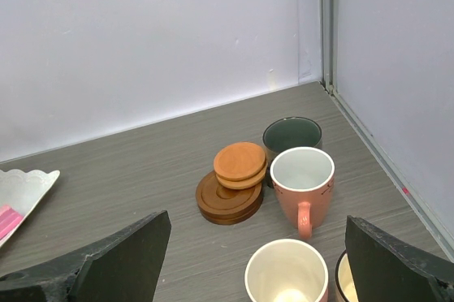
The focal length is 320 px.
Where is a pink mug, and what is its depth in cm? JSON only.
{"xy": [286, 272], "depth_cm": 36.2}
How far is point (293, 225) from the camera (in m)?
0.460
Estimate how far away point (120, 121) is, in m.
0.738
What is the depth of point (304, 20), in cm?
68.5
